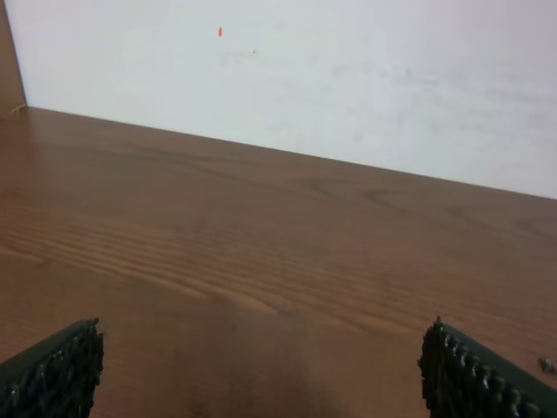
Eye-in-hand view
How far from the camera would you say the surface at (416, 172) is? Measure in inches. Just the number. 24.0
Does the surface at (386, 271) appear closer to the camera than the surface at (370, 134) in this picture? Yep
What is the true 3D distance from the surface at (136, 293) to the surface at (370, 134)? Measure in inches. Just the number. 16.6
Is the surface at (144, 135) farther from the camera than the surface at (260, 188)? Yep
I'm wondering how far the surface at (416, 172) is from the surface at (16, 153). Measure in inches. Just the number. 23.3
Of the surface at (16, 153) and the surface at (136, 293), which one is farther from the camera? surface at (16, 153)
